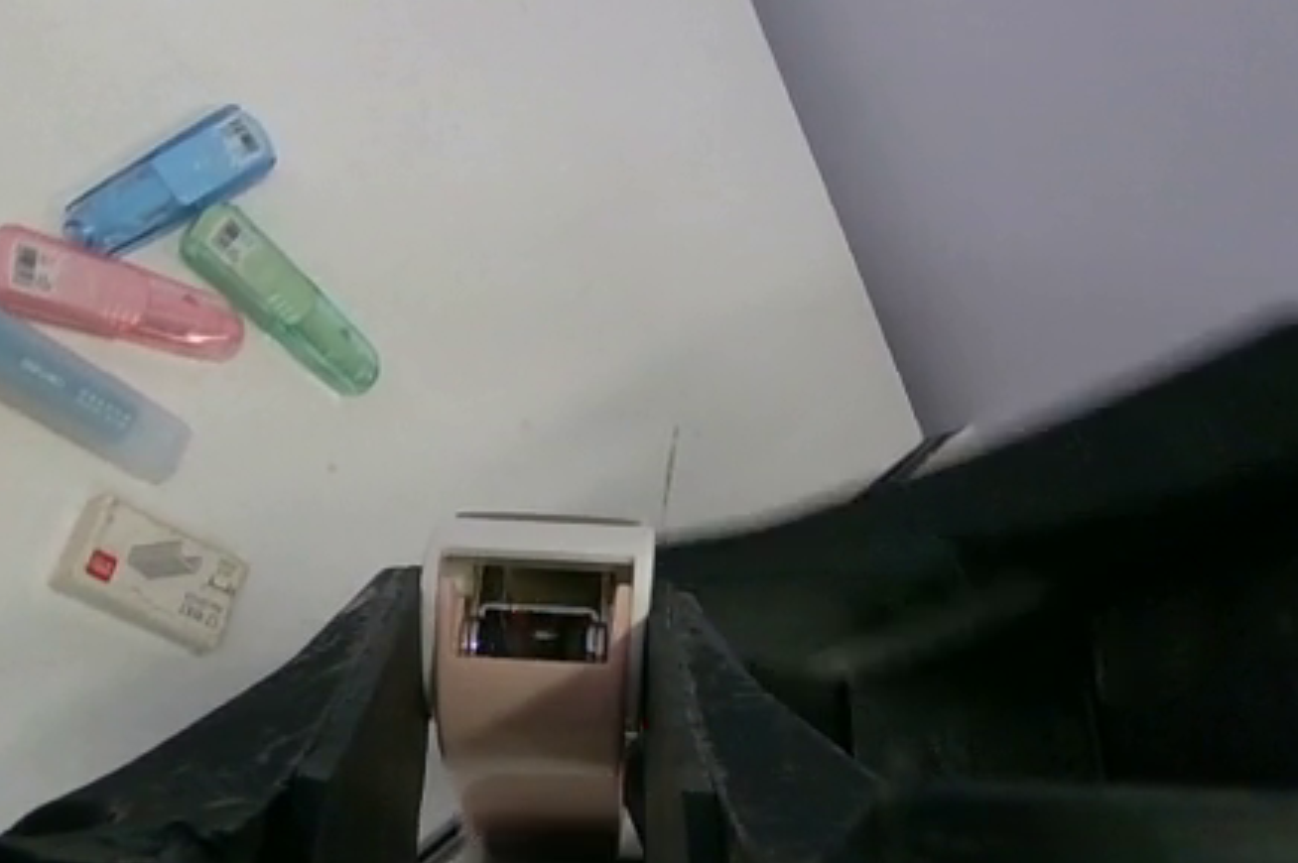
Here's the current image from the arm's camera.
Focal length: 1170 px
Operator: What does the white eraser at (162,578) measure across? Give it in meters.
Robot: Something like 0.032 m.
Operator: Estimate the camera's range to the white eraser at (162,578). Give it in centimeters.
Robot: The camera is 36.1 cm from the white eraser at (162,578).
